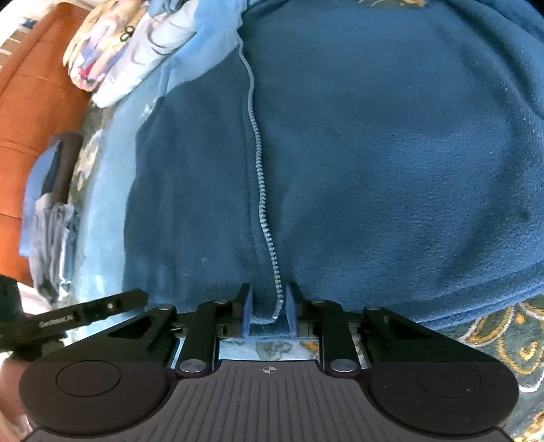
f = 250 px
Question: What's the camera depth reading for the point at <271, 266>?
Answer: I'd estimate 161 mm.

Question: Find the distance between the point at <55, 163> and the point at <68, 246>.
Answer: Roughly 376 mm.

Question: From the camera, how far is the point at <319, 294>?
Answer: Roughly 144 mm from the viewpoint.

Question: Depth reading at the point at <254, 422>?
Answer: Maybe 39 mm.

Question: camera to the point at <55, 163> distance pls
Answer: I'd estimate 623 mm.

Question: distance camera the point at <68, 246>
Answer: 499 mm, roughly.

